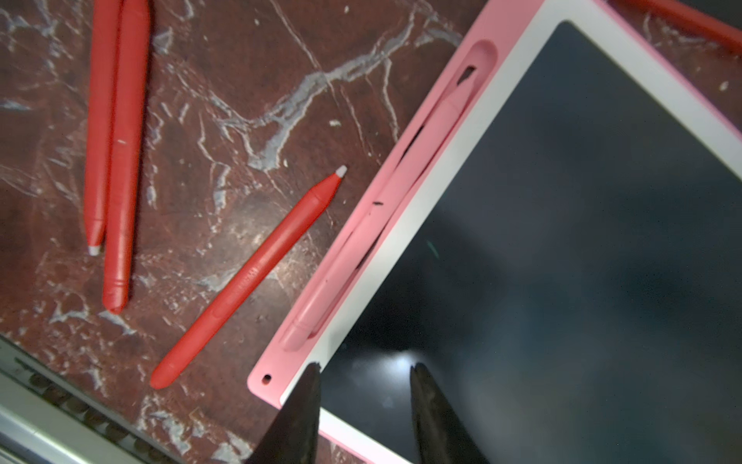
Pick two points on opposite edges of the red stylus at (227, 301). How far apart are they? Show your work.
Physical span: about 11.7 cm
Edge pixels: (153, 387), (345, 167)
Span in pixels = sqrt((345 - 153)^2 + (387 - 167)^2) = 292 px
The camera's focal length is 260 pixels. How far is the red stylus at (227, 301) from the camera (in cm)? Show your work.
Depth = focal length * physical span / span in pixels = 260 * 11.7 / 292 = 10.4 cm
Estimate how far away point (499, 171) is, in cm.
9.8
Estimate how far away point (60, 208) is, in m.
0.100
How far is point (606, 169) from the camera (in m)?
0.099
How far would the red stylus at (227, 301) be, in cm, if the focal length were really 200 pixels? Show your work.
Depth = focal length * physical span / span in pixels = 200 * 11.7 / 292 = 8.0 cm
